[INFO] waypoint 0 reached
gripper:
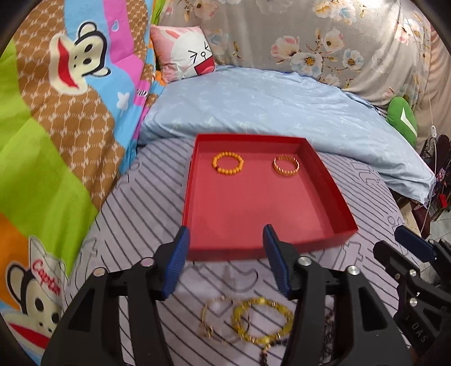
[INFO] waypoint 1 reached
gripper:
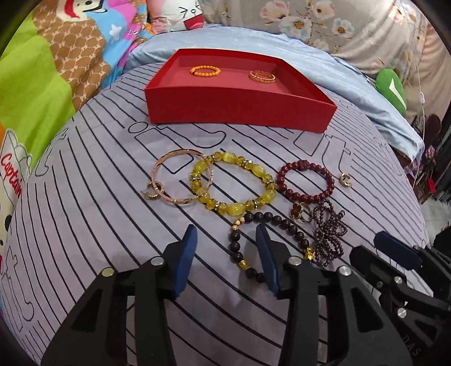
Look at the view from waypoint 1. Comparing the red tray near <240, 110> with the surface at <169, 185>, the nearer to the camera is the surface at <169, 185>.
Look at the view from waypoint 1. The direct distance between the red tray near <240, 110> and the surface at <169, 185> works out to 11.5 cm.
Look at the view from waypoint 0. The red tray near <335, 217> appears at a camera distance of 24.3 cm.
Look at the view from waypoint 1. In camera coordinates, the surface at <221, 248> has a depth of 12.2 cm.
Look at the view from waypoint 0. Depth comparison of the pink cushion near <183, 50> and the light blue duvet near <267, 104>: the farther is the pink cushion.
